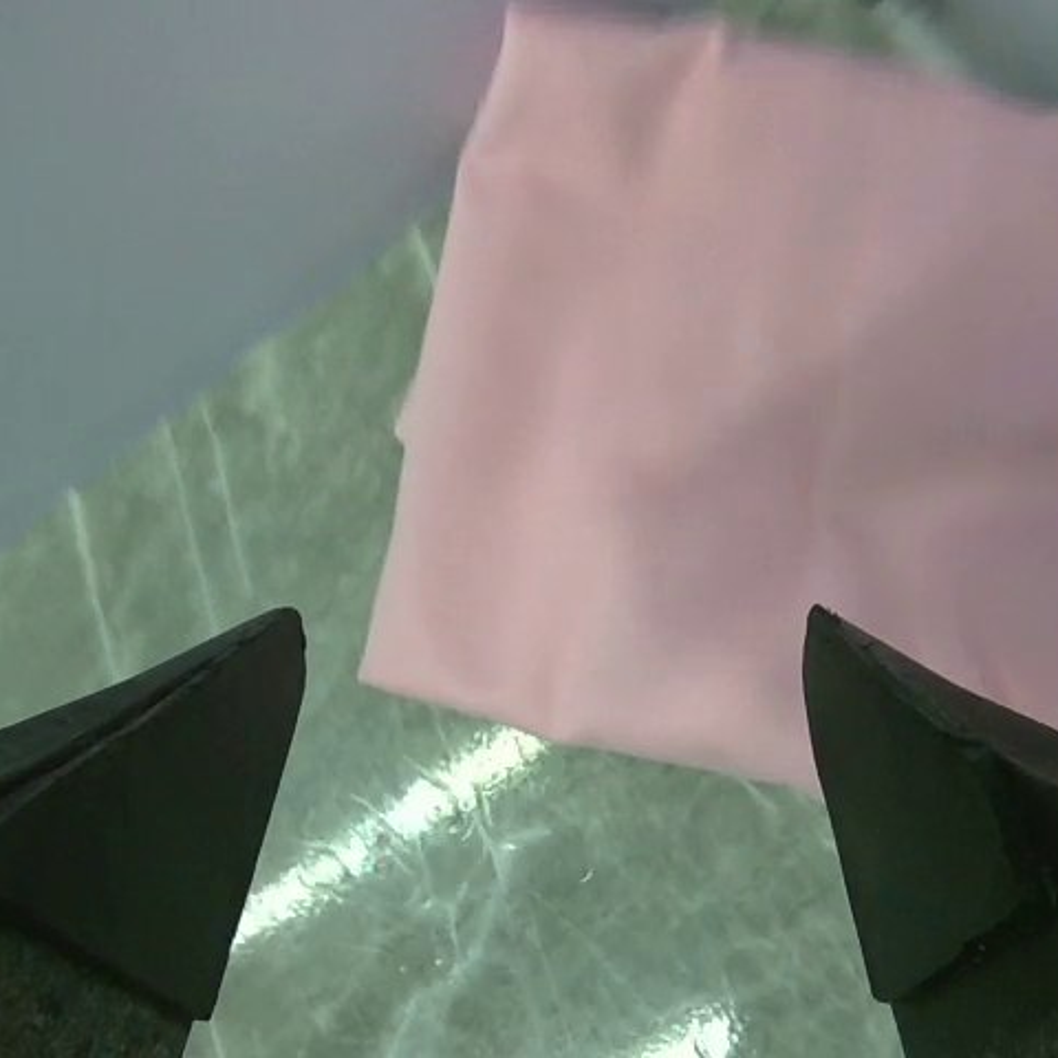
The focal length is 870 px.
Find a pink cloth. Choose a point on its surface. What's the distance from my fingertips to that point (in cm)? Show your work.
Where the fingertips would meet: at (548, 632), depth ≈ 14.9 cm
Pink cloth: at (799, 329), depth ≈ 25.3 cm
Forward = object depth − fingertip depth = 25.3 − 14.9 = 10.4 cm
Right of the fingertips ≈ 6.9 cm
Down from the fingertips ≈ -7.5 cm
Straight-line distance = √(forward² + right² + down²) = √(10.4² + 6.9² + (-7.5)²) = 14.6 cm
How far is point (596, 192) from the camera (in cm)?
26.0
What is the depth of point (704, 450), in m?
0.258
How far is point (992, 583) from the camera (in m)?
0.228
